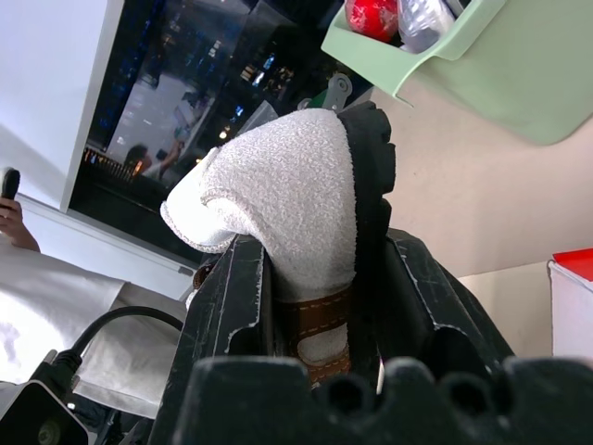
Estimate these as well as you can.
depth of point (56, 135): 1.157 m
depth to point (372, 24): 0.352 m
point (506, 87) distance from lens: 0.245 m
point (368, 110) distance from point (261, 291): 0.048 m
